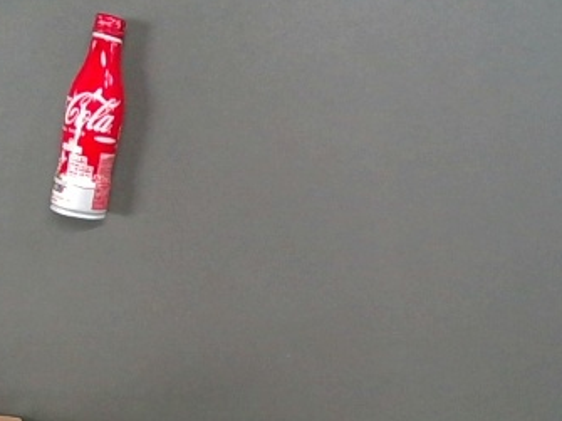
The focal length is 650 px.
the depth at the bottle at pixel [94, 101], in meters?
0.591 m

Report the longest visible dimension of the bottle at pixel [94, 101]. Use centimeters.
18.9 cm

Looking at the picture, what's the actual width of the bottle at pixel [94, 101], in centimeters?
4.9 cm

